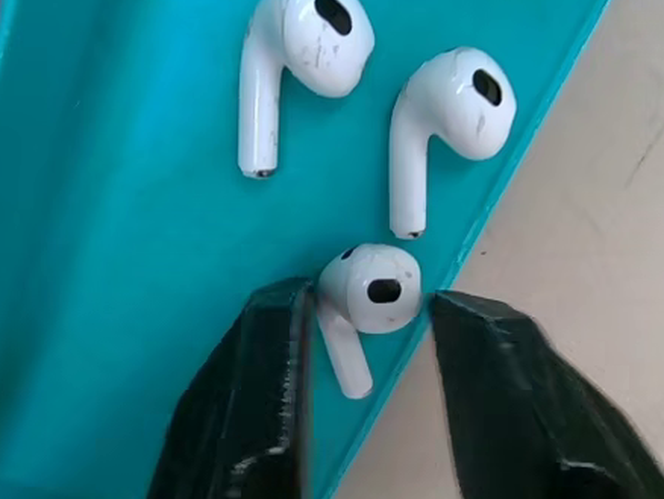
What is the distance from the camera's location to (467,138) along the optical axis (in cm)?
9.2

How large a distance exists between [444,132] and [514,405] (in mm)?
43

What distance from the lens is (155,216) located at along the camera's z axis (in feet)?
0.319

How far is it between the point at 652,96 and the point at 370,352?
0.067 metres

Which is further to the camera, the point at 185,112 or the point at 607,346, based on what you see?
the point at 607,346

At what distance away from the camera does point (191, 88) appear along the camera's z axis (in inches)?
3.60

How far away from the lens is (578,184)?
4.20 inches

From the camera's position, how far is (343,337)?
0.104 meters

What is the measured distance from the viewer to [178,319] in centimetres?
10.4

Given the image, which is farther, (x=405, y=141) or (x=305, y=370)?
(x=405, y=141)

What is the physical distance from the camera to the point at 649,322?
118mm

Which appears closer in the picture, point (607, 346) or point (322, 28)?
point (322, 28)

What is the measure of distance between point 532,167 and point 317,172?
38 millimetres

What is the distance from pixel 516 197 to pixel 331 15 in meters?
0.046

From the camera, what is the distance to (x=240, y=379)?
0.069m

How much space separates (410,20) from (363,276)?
0.041m

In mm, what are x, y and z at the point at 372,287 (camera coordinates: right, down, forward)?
(6, 6, 91)

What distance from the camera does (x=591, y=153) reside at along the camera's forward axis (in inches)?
4.14

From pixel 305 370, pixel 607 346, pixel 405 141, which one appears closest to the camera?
pixel 305 370

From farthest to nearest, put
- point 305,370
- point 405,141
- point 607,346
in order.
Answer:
point 607,346 > point 405,141 > point 305,370

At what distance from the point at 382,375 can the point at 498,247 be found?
0.106 ft

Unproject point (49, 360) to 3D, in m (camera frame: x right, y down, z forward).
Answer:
(-0.050, 0.019, 0.104)

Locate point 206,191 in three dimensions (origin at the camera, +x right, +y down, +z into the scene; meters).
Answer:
(-0.020, -0.009, 0.098)
